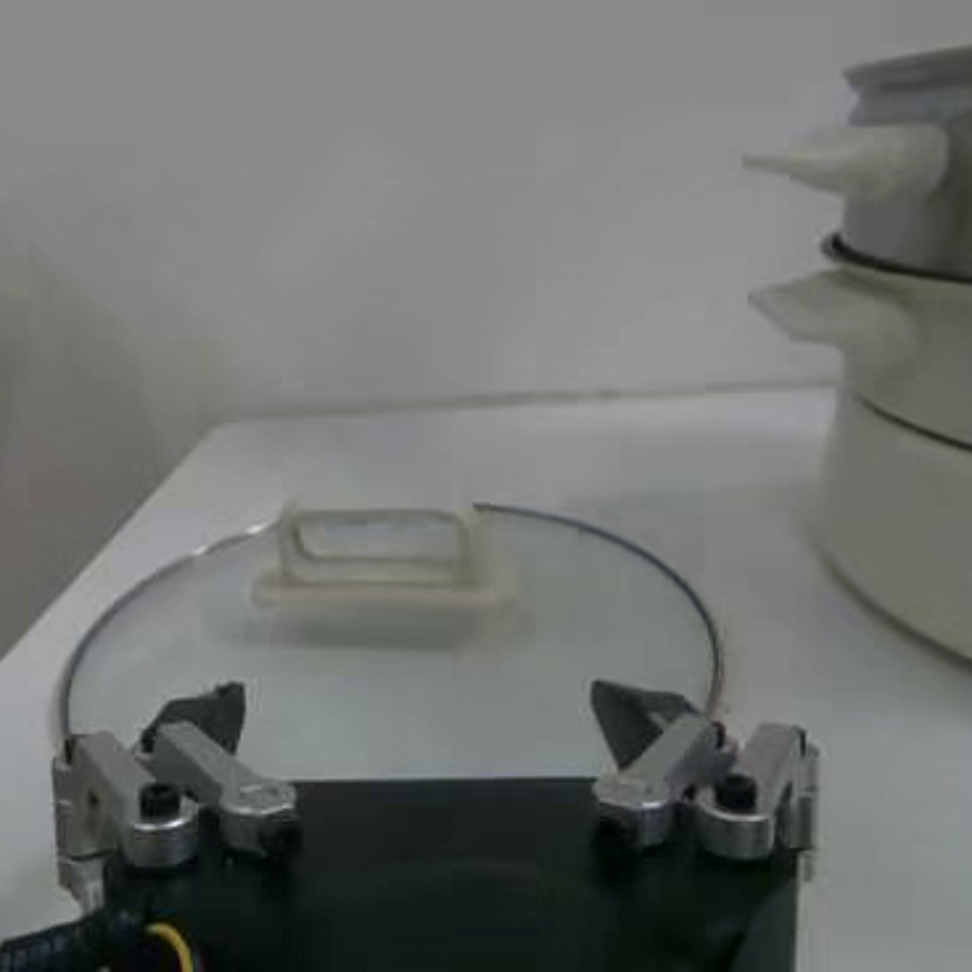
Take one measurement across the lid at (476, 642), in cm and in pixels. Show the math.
Real size ≈ 28.8 cm
Edge pixels: (79, 648), (716, 639)
Apparent size = sqrt((716 - 79)^2 + (648 - 639)^2) = 637 px
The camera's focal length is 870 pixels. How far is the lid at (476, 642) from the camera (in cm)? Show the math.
Distance from the camera = focal length * real size / apparent size = 870 * 28.8 / 637 = 39.3 cm
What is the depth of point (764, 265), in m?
0.656
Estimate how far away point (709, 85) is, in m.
0.614
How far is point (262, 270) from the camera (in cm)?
69.9
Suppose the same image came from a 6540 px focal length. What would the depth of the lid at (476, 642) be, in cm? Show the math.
Distance from the camera = focal length * real size / apparent size = 6540 * 28.8 / 637 = 295.7 cm
